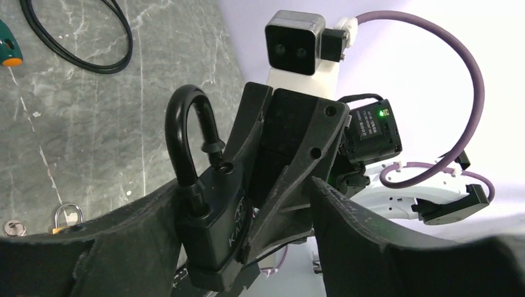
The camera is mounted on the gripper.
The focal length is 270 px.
Operator: Does the brass padlock at pixel (77, 208) lie within 5.3 inches of the gripper's fingertips in a direct line?
Robot: no
Operator: Would the gripper be moving toward the green-handled screwdriver at pixel (13, 61) if it traveled left?
Robot: yes
Operator: Using the green-handled screwdriver at pixel (13, 61) as the origin, is the brass padlock at pixel (77, 208) up or down along the image's vertical axis?
Robot: down
